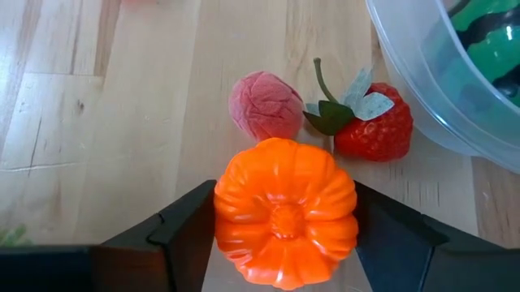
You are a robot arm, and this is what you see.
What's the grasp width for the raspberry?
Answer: about 36 mm
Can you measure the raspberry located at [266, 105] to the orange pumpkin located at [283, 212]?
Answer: about 46 mm
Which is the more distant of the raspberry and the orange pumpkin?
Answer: the raspberry
